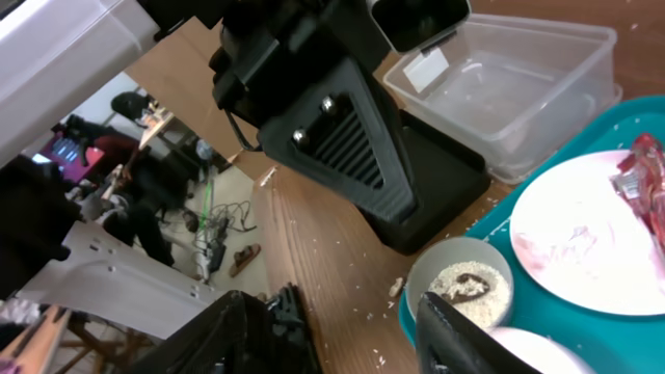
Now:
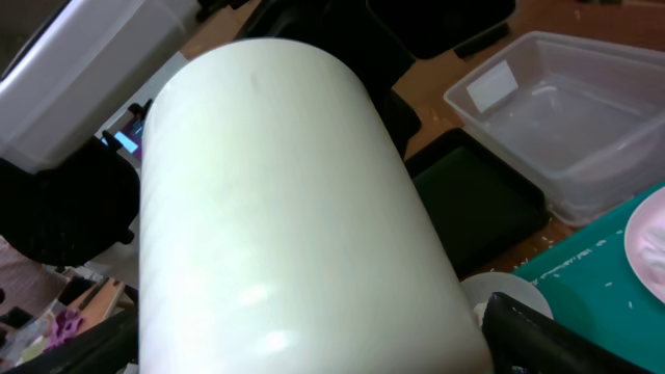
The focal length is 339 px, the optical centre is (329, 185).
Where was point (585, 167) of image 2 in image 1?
[516, 128]
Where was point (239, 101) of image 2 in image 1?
moved
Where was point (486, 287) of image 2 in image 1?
[445, 254]
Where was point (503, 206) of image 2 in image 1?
[450, 175]
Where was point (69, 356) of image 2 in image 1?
on the gripper
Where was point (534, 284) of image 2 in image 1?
[486, 240]
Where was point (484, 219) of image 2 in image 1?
[435, 190]
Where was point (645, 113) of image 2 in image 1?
[556, 79]
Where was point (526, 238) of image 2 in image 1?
[473, 201]
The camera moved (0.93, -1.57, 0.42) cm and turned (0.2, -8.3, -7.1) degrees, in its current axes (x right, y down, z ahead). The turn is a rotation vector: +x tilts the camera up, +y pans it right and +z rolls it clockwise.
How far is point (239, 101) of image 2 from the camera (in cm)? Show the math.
Same point in image 1: it moved, so can't triangulate
Estimated depth ~ 8.8 cm
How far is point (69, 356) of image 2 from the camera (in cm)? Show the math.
Same point in image 1: it moves with the camera, so can't triangulate
Estimated depth ~ 5.9 cm
